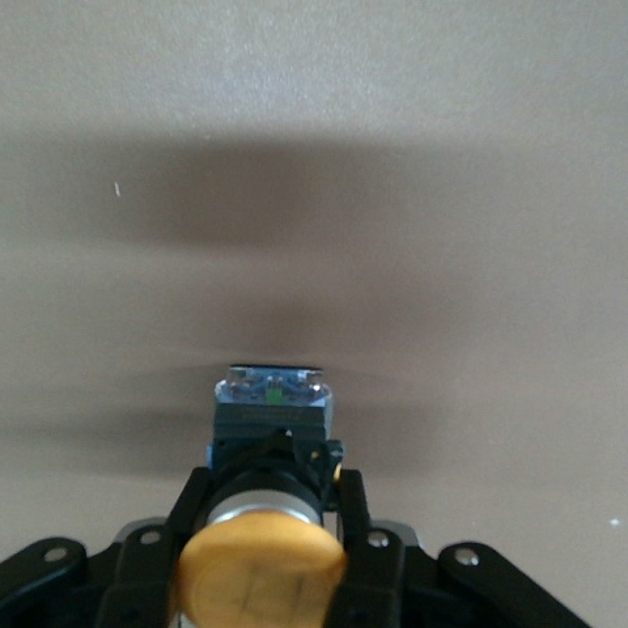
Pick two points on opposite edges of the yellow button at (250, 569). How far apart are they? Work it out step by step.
Real span ≈ 3.5 cm
Edges: (178, 569), (343, 569)
Apparent span = 343 - 178 = 165 px
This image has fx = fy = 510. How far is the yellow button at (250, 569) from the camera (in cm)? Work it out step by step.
Distance = focal length × real span / apparent span = 510 × 3.5 / 165 = 10.8 cm
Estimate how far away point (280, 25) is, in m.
0.14
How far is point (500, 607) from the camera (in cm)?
9.4
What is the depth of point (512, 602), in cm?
9.5
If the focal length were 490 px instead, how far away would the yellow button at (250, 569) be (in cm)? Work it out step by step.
Distance = focal length × real span / apparent span = 490 × 3.5 / 165 = 10.4 cm
